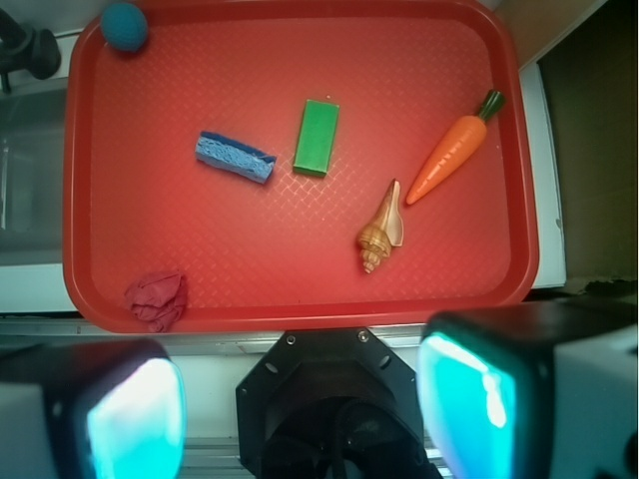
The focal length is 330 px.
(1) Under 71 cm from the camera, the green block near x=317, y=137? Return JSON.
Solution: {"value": true}
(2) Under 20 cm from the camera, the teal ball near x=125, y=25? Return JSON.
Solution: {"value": false}
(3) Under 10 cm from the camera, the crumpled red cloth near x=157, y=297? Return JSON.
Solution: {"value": false}
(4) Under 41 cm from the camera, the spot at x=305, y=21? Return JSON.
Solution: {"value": true}
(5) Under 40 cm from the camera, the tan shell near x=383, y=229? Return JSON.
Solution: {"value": true}
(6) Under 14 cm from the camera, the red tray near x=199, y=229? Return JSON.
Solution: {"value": false}
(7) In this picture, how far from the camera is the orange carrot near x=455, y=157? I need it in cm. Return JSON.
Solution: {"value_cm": 28.5}
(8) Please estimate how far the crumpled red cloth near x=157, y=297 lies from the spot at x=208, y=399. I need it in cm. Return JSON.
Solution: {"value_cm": 10.5}
